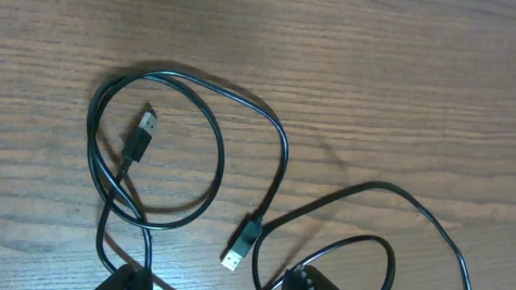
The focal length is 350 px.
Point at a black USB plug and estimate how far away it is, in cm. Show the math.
Pixel: (142, 135)
Edges: (128, 158), (153, 114)
Apparent size = √((153 - 128)² + (158 - 114)²) = 51 px
Actual size ≈ 3.5 cm
Depth = focal length · actual size / apparent size = 350 · 3.5 / 51 = 24.0 cm
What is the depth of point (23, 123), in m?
0.229
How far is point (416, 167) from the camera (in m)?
0.312
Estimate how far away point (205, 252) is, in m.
0.267
